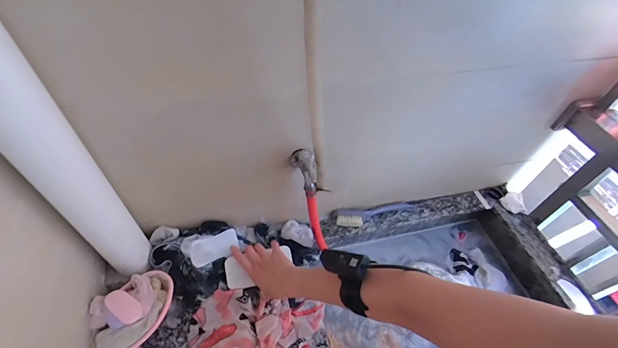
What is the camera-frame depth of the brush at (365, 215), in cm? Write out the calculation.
Edges: (331, 216), (416, 207)
Actual size across the line of sight ~ 21.5 cm
Size in the image = sqrt((416 - 331)**2 + (216 - 207)**2) = 85 px
Focal length ~ 320 px
Depth = focal length * actual size / size in the image = 320 * 21.5 / 85 = 80.9 cm
